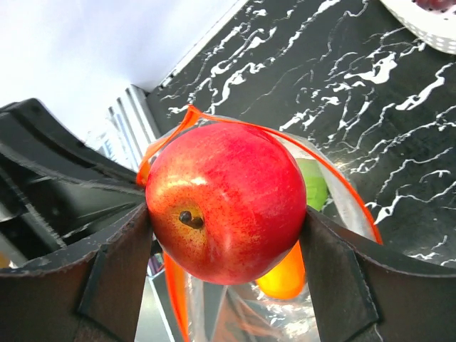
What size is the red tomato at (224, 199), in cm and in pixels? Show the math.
True span ≈ 6.9 cm
Endpoints: (169, 144), (283, 258)
Span in pixels = √((283 − 169)² + (258 − 144)²) = 161 px
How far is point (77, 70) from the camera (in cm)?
49.0
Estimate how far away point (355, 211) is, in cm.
30.5
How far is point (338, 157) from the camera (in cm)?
34.6
